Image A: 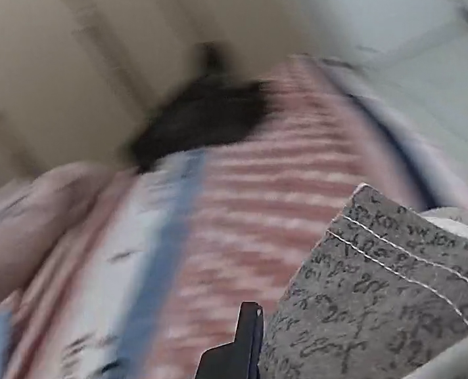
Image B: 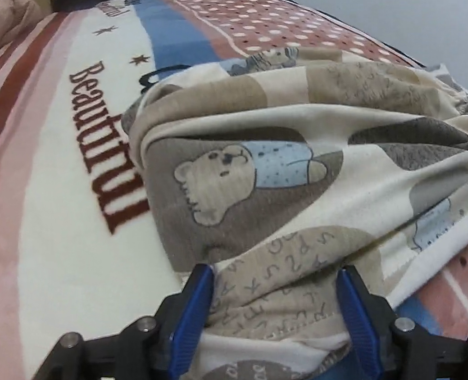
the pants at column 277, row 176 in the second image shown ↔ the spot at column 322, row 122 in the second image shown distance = 4.9 centimeters
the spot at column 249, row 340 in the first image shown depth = 9.7 centimeters
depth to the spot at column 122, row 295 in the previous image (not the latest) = 56.5 centimeters
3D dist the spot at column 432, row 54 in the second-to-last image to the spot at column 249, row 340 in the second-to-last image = 242.8 centimeters
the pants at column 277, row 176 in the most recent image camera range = 13.4 centimeters
